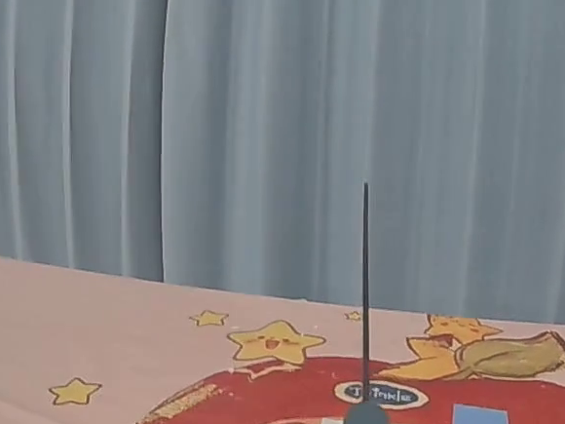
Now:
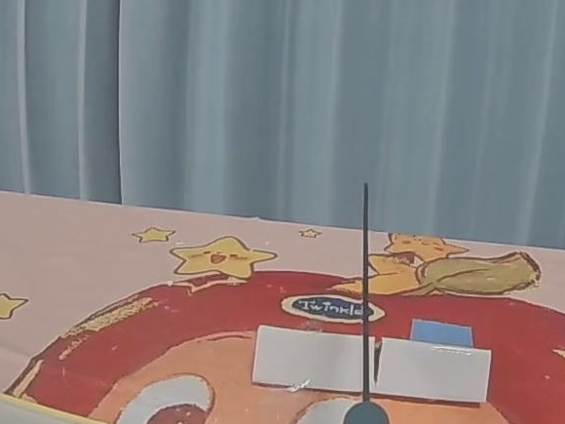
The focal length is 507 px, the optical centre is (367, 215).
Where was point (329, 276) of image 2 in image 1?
[375, 361]
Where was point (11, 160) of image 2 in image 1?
[55, 230]
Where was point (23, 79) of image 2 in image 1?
[68, 148]
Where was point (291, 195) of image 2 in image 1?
[327, 267]
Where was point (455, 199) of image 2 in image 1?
[486, 272]
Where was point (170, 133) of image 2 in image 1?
[211, 202]
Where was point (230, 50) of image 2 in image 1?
[268, 124]
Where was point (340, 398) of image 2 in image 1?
out of view
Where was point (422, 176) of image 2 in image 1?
[454, 245]
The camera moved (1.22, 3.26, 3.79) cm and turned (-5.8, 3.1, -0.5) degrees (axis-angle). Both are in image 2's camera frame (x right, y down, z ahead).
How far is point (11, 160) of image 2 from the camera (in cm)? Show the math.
Same point in image 1: (55, 230)
Lens distortion: too large to triangulate
Depth ≈ 105.3 cm
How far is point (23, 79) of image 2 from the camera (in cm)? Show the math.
Same point in image 1: (68, 148)
Lens distortion: too large to triangulate
Depth ≈ 96.6 cm
